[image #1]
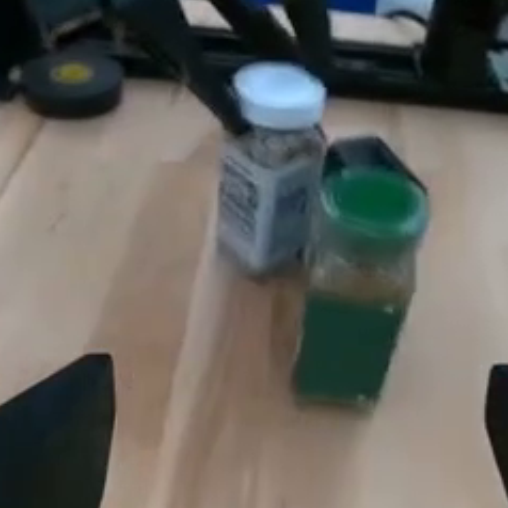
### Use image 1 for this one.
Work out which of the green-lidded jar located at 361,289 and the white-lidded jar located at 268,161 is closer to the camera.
the green-lidded jar

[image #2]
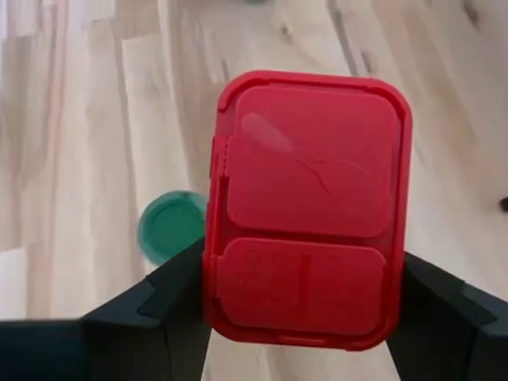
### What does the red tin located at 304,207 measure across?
4.6 centimetres

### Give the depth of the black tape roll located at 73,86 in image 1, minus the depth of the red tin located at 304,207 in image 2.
43.5 centimetres

